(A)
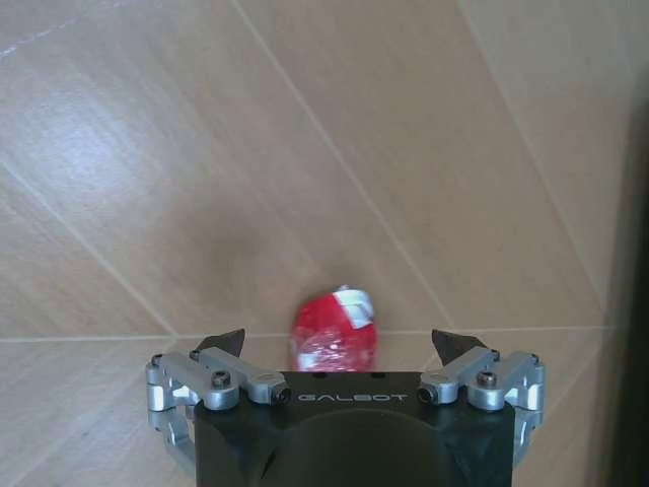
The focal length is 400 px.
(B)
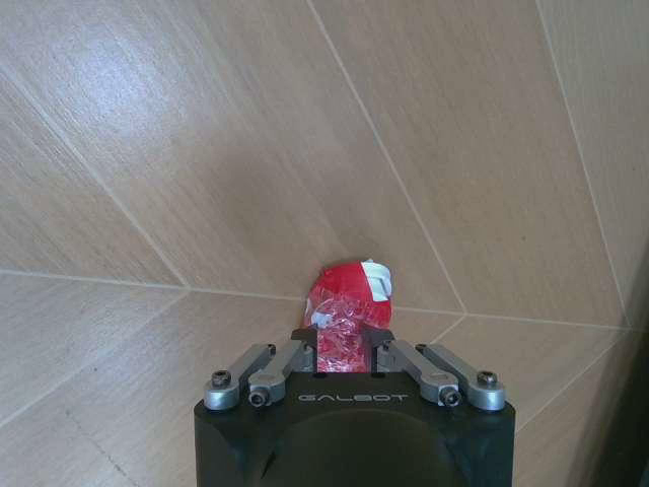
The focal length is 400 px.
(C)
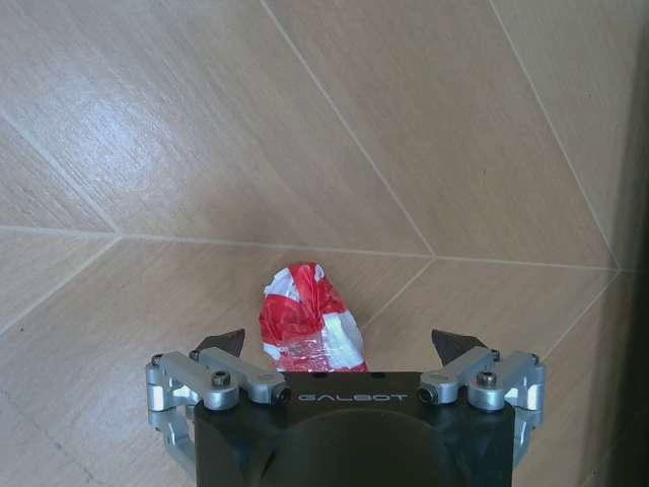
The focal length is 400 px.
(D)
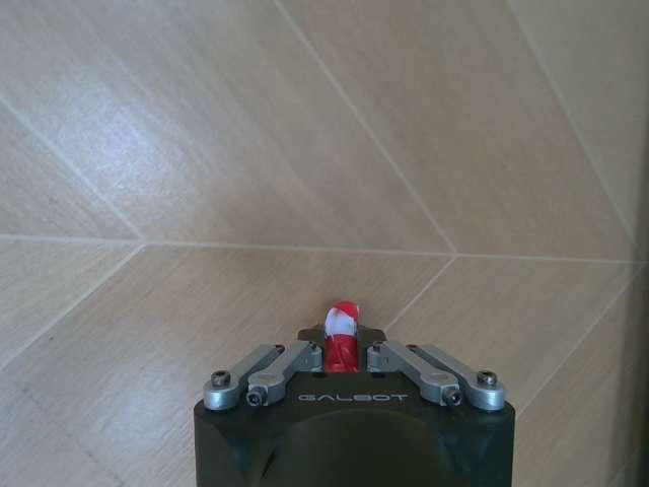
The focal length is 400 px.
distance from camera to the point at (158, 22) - 20.6 centimetres
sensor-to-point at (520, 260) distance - 29.8 centimetres
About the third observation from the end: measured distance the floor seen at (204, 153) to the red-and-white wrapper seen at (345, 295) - 11.3 centimetres
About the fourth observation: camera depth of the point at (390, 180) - 25.7 centimetres
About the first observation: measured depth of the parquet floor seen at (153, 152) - 21.3 centimetres
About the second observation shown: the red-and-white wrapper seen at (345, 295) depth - 23.5 centimetres
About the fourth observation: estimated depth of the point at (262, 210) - 23.4 centimetres
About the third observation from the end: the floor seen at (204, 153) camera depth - 21.6 centimetres
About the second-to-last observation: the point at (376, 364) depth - 27.9 centimetres
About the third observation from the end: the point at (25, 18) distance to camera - 17.8 centimetres
